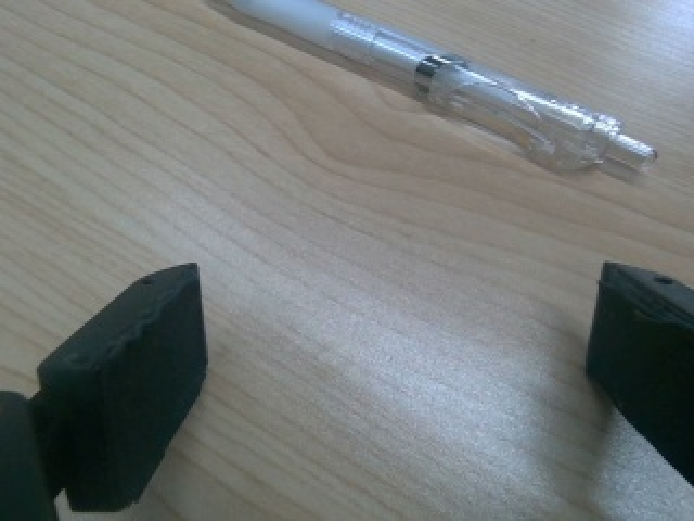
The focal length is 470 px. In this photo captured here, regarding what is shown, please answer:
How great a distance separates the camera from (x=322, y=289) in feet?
0.361

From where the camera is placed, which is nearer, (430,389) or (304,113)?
(430,389)

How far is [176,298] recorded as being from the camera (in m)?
0.078

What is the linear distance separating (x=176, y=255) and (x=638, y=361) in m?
0.099

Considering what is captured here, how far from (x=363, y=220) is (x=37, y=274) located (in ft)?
0.260

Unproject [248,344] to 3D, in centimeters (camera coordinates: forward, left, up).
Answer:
(10.4, 2.2, -1.8)

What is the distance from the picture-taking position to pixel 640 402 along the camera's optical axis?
2.96 inches

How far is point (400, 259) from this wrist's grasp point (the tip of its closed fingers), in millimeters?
7

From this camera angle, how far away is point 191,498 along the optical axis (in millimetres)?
90

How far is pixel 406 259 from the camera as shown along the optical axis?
114 mm

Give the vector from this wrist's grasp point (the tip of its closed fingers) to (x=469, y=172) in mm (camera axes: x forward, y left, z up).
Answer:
(13, -22, 30)

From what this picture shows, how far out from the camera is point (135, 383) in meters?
0.065

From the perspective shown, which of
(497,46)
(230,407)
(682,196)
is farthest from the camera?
(497,46)

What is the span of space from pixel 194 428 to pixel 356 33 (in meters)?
0.116

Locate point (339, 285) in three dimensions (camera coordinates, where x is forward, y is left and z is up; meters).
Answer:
(0.111, 0.002, -0.006)

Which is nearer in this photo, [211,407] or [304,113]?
[211,407]

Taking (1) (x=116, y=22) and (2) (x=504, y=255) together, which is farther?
(1) (x=116, y=22)

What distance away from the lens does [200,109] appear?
0.138 m

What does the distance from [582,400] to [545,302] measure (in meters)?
0.022

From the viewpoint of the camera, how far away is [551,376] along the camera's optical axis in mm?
100

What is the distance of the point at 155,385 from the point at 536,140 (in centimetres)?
11.2

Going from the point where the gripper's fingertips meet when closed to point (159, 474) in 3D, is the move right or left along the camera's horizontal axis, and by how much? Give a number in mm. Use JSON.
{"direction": "left", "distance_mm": 47}

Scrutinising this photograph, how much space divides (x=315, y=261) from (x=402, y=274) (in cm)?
2.1

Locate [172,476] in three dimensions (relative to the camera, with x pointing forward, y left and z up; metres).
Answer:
(0.092, 0.034, -0.042)

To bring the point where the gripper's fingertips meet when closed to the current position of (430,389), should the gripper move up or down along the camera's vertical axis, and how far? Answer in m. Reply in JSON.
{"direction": "down", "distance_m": 0.021}

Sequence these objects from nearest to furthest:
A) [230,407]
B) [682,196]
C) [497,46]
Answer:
[230,407]
[682,196]
[497,46]

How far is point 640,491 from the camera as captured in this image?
3.54 inches
